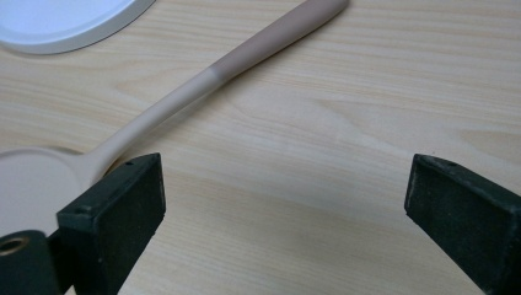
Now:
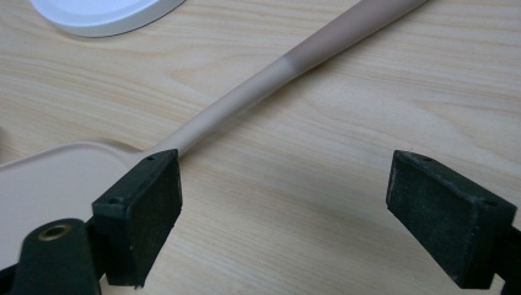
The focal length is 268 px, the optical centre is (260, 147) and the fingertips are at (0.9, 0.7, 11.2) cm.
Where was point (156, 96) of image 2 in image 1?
[100, 105]
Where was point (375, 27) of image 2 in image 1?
[285, 43]
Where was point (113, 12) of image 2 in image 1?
[61, 32]
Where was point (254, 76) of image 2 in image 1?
[186, 84]
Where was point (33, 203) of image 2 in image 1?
out of view
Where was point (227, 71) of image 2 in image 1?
[165, 82]
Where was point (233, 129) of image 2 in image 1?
[170, 130]
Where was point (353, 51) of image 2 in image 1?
[268, 62]
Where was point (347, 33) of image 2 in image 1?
[262, 48]
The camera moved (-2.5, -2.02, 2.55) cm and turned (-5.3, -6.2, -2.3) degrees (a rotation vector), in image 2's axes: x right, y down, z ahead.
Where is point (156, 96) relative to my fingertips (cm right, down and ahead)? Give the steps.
Match in image 1: (100, 105)
Lens distortion: small
Corrected for the turn = (100, 105) rotated by (5.3, 6.2, 2.3) degrees = (137, 77)
Parallax in x = 137 − 156 = -19 px
Pixels from centre = 137 − 260 = -123 px
Depth = (focal length × move right − pixels from centre × move ahead) / parallax = (268 × (-2.5) − (-123) × 2.55) / (-19) = (-670 − (-313.65)) / (-19) = -356.35 / (-19) = 18.8 cm
Right of the camera = (x − centre x) × depth / focal length = (156 − 260) × 18.8 / 268 = -7.3 cm
Down from the camera = (y − centre y) × depth / focal length = (96 − 147) × 18.8 / 268 = -3.6 cm
From the fingertips = (right, down, depth) − fingertips = (-7.3, -3.6, 18.8) − (0.9, 0.7, 11.2) = (-8.2, -4.3, 7.6) cm
Would closing now pinch that exact spot? no
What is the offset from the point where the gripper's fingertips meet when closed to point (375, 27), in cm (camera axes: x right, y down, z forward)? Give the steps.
Match in image 1: (285, 43)
Lens distortion: small
Corrected for the turn = (285, 43) rotated by (5.3, 6.2, 2.3) degrees = (321, 13)
Parallax in x = 321 − 375 = -54 px
Pixels from centre = 321 − 260 = 61 px
Depth = (focal length × move right − pixels from centre × move ahead) / parallax = (268 × (-2.5) − 61 × 2.55) / (-54) = (-670 − 155.55) / (-54) = -825.55 / (-54) = 15.3 cm
Right of the camera = (x − centre x) × depth / focal length = (375 − 260) × 15.3 / 268 = 6.6 cm
Down from the camera = (y − centre y) × depth / focal length = (27 − 147) × 15.3 / 268 = -6.9 cm
From the fingertips = (right, down, depth) − fingertips = (6.6, -6.9, 15.3) − (0.9, 0.7, 11.2) = (5.7, -7.6, 4.1) cm
Would closing now pinch that exact spot? no
